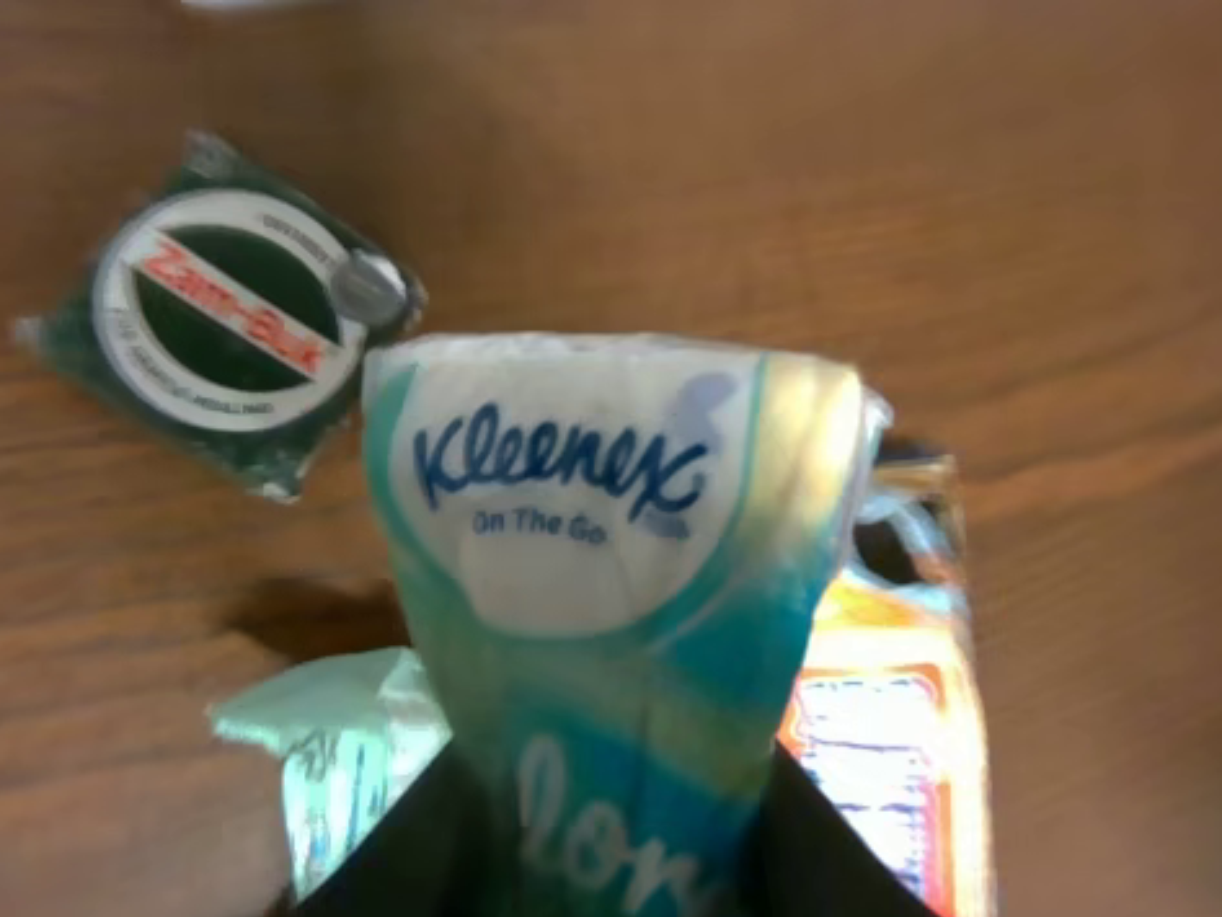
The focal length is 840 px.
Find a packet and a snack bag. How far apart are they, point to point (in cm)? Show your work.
Packet: pixel (236, 300), depth ≈ 18.4 cm
Snack bag: pixel (884, 721), depth ≈ 18.9 cm
Difference in the image plane ≈ 17.3 cm
Depth difference = 18.9 - 18.4 = 0.5 cm
Distance = sqrt(difference in the image plane^2 + depth difference^2) = sqrt(17.3^2 + 0.5^2) = 17.3 cm
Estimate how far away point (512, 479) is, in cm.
7.0
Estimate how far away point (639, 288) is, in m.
0.24
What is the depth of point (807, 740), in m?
0.19
